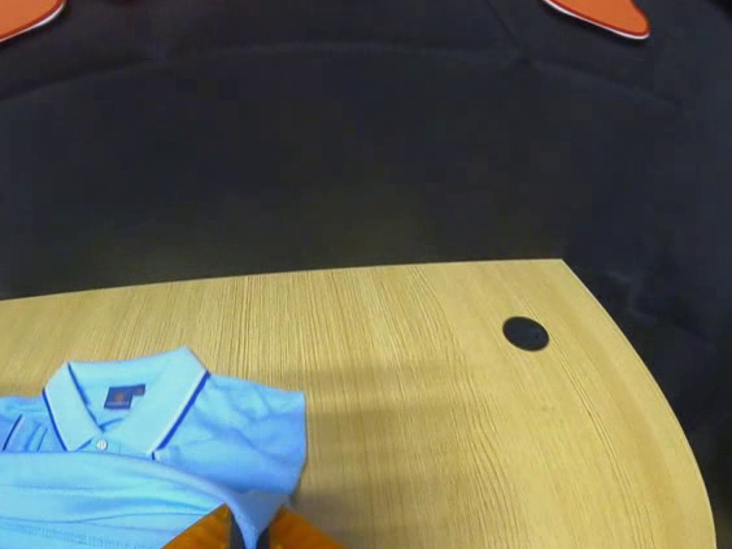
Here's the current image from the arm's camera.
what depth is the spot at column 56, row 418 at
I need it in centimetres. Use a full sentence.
From the lens, the spot at column 56, row 418 is about 26.7 cm away.
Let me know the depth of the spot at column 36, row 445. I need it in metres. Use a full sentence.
The camera sees the spot at column 36, row 445 at a depth of 0.239 m.
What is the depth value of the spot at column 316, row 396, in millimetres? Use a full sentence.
The spot at column 316, row 396 appears at a camera distance of 332 mm.
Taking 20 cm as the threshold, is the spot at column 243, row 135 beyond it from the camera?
Yes
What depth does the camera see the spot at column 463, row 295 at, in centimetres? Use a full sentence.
The distance from the camera to the spot at column 463, row 295 is 46.2 cm.
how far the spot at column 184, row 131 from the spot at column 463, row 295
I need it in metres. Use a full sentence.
The real-world distance between the spot at column 184, row 131 and the spot at column 463, row 295 is approximately 0.341 m.
